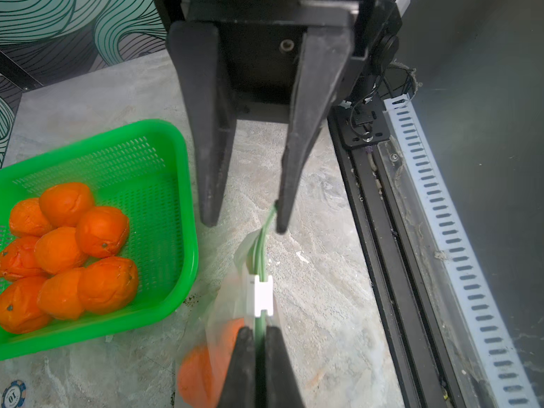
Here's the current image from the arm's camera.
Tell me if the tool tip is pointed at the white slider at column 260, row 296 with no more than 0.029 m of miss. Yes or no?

Yes

